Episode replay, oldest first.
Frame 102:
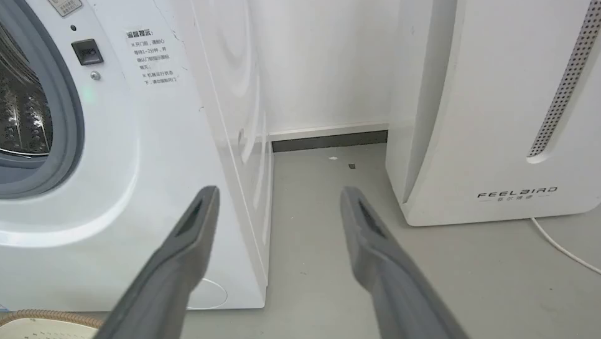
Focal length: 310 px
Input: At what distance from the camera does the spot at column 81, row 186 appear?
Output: 36.9 cm.
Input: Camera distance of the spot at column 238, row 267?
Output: 45.3 cm.
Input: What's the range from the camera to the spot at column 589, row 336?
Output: 47.8 cm.
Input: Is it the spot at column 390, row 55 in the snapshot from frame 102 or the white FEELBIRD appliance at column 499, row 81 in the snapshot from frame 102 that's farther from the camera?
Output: The spot at column 390, row 55 in the snapshot from frame 102.
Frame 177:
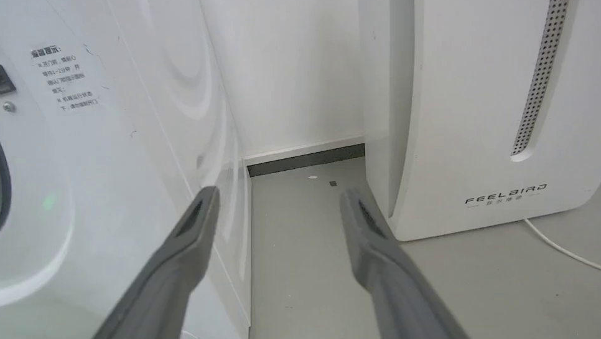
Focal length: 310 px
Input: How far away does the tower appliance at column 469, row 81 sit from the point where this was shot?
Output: 42.0 cm.
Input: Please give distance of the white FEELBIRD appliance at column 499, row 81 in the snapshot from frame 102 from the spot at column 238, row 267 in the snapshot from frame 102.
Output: 45.7 cm.
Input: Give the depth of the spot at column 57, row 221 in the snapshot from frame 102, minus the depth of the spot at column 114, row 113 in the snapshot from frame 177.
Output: 17.9 cm.
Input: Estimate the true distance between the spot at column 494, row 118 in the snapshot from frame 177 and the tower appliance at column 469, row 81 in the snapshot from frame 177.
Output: 7.9 cm.
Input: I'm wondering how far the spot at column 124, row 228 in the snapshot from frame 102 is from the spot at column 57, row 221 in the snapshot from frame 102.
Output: 11.6 cm.
